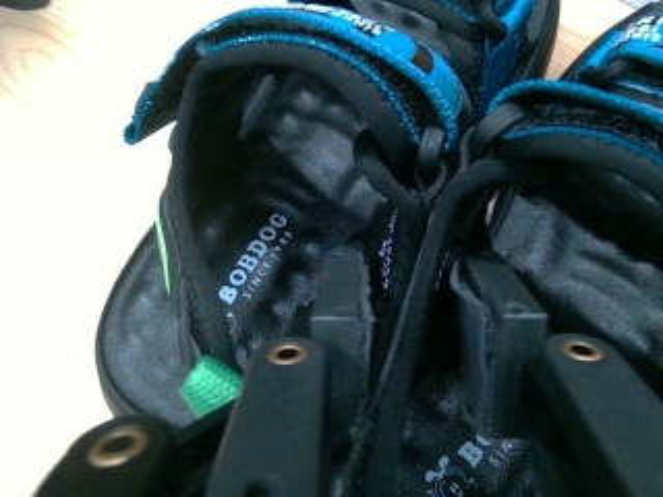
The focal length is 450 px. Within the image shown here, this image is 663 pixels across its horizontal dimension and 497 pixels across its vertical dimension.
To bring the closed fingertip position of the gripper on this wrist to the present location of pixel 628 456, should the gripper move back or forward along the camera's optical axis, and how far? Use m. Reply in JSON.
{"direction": "back", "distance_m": 0.066}

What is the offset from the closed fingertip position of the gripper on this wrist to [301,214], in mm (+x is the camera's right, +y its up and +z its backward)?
(-28, 17, -27)

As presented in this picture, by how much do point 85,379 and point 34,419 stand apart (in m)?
0.02

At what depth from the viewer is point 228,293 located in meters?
0.12

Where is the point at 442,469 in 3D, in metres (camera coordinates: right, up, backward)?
(0.027, -0.054, -0.107)

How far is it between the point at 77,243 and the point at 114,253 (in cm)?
1.6

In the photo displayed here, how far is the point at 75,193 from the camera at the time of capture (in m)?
0.18

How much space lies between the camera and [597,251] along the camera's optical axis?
0.405 feet

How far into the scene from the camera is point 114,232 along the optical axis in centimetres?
17.1

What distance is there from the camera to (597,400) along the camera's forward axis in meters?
0.05

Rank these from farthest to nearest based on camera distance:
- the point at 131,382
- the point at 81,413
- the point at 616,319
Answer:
the point at 81,413 → the point at 131,382 → the point at 616,319

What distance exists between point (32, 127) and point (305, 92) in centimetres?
12.3

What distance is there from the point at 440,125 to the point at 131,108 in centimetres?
15.5

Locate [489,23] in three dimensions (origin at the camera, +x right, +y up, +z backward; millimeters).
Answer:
(40, 56, -109)

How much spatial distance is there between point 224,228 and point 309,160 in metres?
0.03

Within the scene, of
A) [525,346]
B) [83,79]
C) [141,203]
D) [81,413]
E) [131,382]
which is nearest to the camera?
[525,346]

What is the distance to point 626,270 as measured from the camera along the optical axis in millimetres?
120

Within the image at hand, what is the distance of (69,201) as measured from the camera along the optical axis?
0.18 m

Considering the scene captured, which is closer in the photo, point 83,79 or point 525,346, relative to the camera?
point 525,346

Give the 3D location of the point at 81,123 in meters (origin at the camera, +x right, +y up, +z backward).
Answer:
(-0.100, 0.051, -0.191)

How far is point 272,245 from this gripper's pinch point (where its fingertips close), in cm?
4.3

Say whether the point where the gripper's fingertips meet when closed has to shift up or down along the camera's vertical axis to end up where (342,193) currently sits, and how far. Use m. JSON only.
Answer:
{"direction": "up", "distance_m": 0.023}

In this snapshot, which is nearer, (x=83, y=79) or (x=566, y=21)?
(x=566, y=21)

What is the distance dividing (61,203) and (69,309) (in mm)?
43

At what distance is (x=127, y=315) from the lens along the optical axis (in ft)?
0.45

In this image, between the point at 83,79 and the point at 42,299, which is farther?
the point at 83,79

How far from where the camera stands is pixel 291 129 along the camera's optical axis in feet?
0.48
